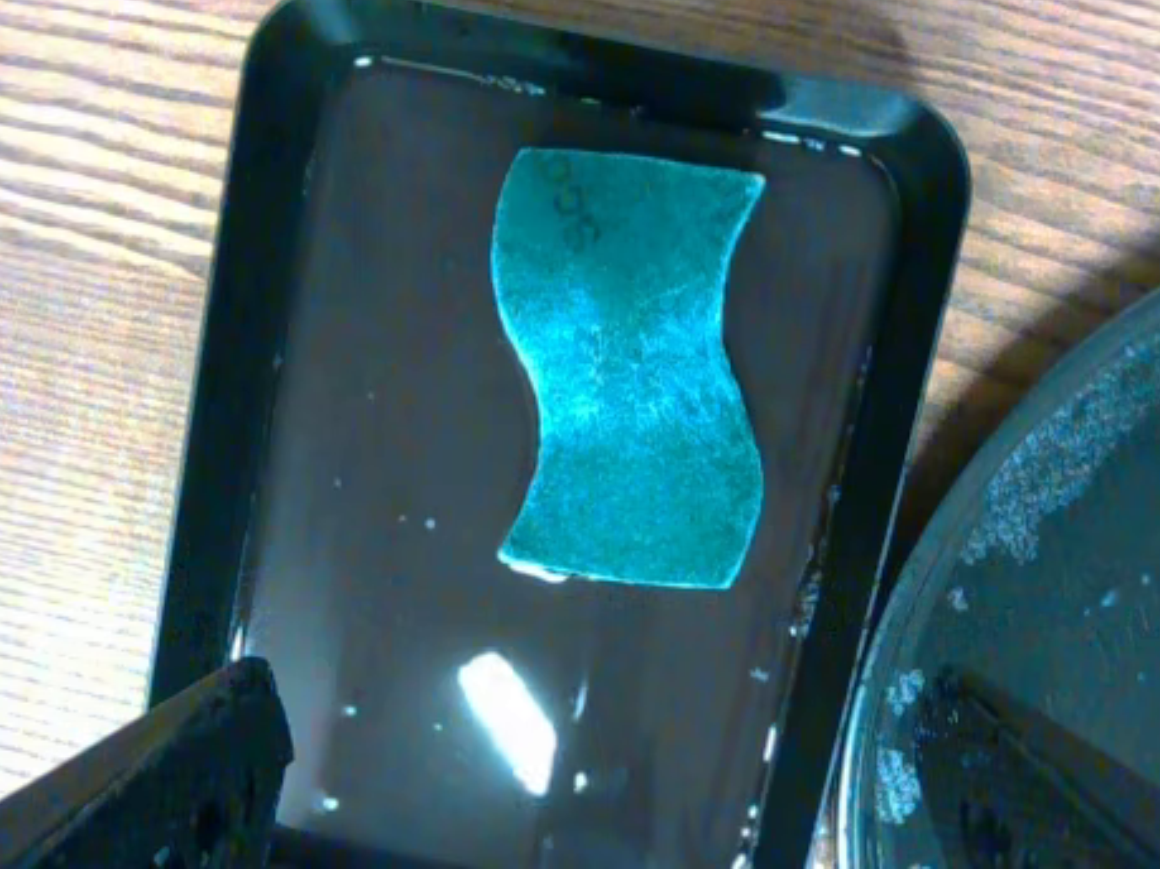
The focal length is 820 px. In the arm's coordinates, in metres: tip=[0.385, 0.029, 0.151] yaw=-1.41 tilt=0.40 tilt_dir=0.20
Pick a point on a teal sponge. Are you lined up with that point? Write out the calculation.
Teal sponge: at (633, 380)
Where the gripper would land: (605, 511)
Gap right in the image ≈ 0.008 m
Gap up in the image ≈ 0.036 m
Image right, in the arm's axes = (cos(yaw), sin(yaw)) = (cos(-1.41), sin(-1.41)) = (0.160, -0.987)
Image up, in the arm's axes = (-sin(yaw), cos(yaw)) = (0.987, 0.160)
Move = gap right * image right + gap up * image up = 0.008 * (0.160, -0.987) + 0.036 * (0.987, 0.160) = (0.037, -0.002) m
Goal = tip + move = (0.385, 0.029) + (0.037, -0.002) = (0.422, 0.027) m
Length of the move = sqrt(0.037^2 + (-0.002)^2) = 0.037 m
Lined up (within 0.02 m)? 0.037 >= 0.02, so no
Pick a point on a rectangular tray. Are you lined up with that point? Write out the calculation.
Rectangular tray: at (228, 466)
Where the gripper would land: (605, 511)
Gap right in the image ≈ -0.109 m
Gap up in the image ≈ 0.011 m
Image right, in the arm's axes = (cos(yaw), sin(yaw)) = (cos(-1.41), sin(-1.41)) = (0.160, -0.987)
Image up, in the arm's axes = (-sin(yaw), cos(yaw)) = (0.987, 0.160)
Move = gap right * image right + gap up * image up = -0.109 * (0.160, -0.987) + 0.011 * (0.987, 0.160) = (-0.007, 0.109) m
Goal = tip + move = (0.385, 0.029) + (-0.007, 0.109) = (0.378, 0.138) m
Length of the move = sqrt((-0.007)^2 + 0.109^2) = 0.109 m
Lined up (within 0.02 m)? 0.109 >= 0.02, so no
